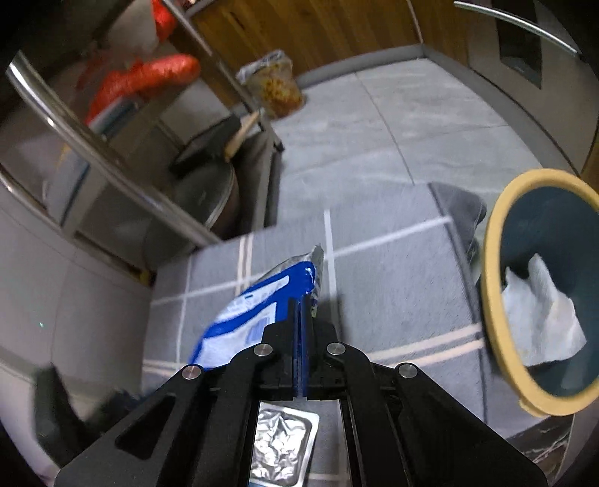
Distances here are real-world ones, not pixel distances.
Prompt: Give me the direct distance from pixel (366, 111) to pixel (245, 367).
Response: Around 92.0 centimetres, point to point.

Prompt: How far off is pixel (245, 367) from whoever took this picture?
Response: Roughly 6.9 centimetres from the viewpoint.

Prompt: please estimate depth for pixel (380, 60)
Response: Roughly 87.9 centimetres from the viewpoint.

Prompt: Can you tell how far pixel (322, 371) is from the camera?
Response: Pixel (322, 371) sits about 7.3 centimetres away.

